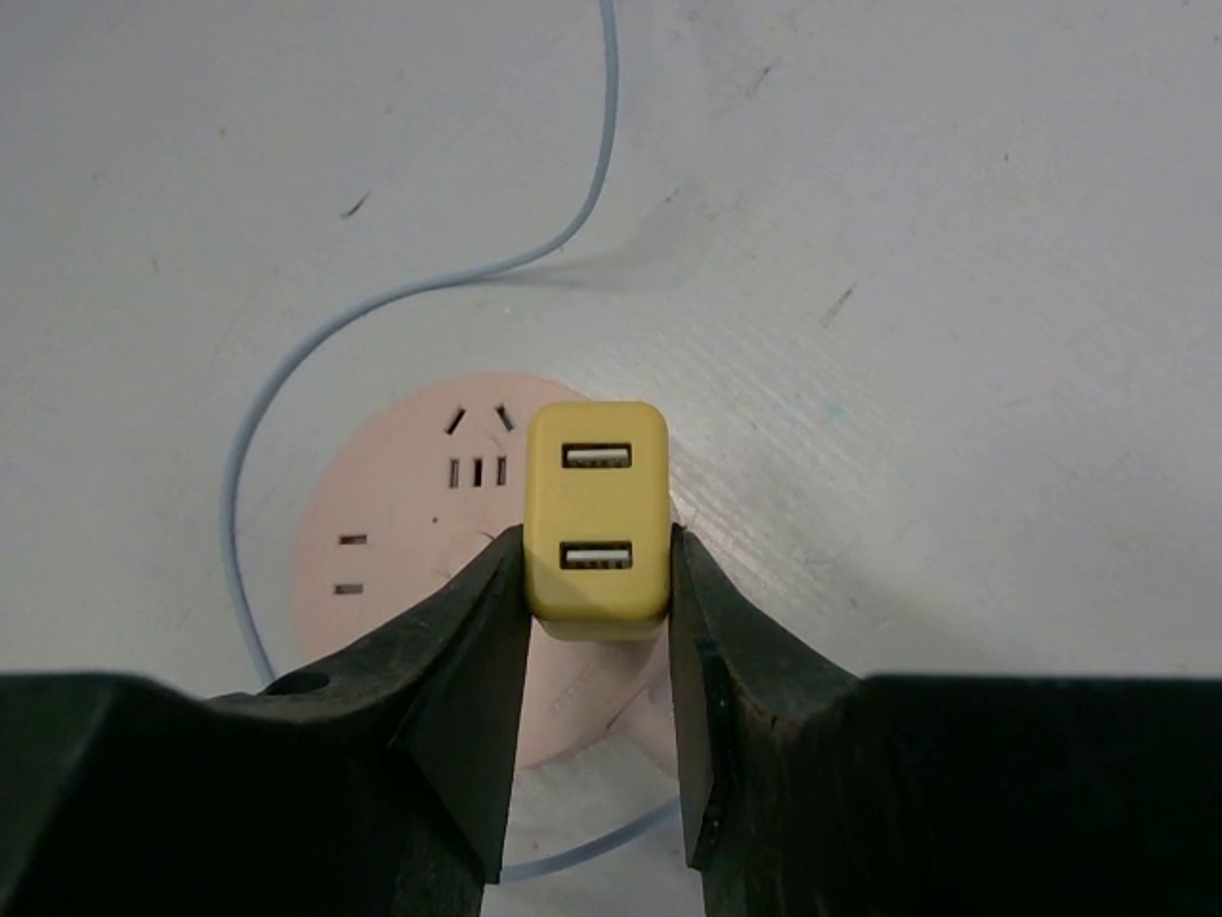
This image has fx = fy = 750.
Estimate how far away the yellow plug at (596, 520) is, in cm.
12.6
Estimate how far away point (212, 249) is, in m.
0.26
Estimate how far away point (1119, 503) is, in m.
0.19
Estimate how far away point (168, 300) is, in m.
0.26
